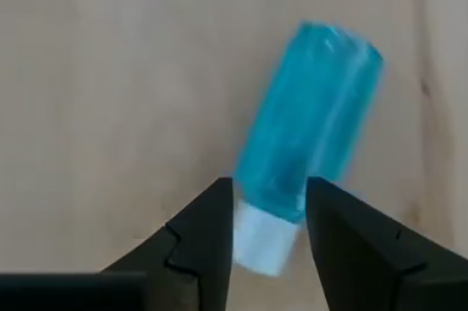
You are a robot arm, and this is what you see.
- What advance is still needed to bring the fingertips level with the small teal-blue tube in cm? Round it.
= 3
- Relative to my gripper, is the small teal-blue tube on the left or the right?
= right
